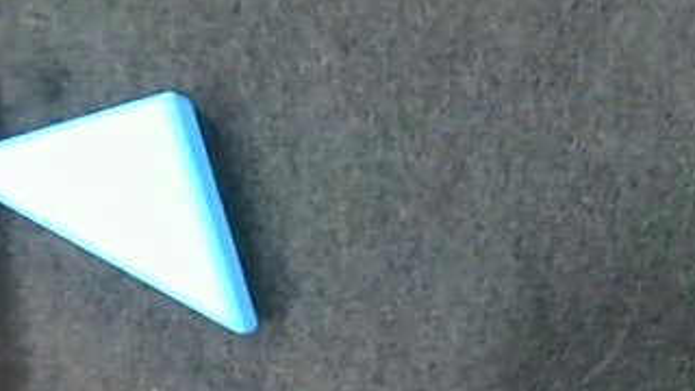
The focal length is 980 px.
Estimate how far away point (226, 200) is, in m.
0.143
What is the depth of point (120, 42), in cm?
14.1
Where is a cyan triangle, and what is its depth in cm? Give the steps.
Position in the image: (118, 179)
Edges: (94, 252), (180, 96)
Size in pixels = sqrt((180 - 94)^2 + (252 - 96)^2) = 178 px
Real size ≈ 2.5 cm
Depth = focal length * real size / size in pixels = 980 * 2.5 / 178 = 13.8 cm
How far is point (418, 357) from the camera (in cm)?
14.5
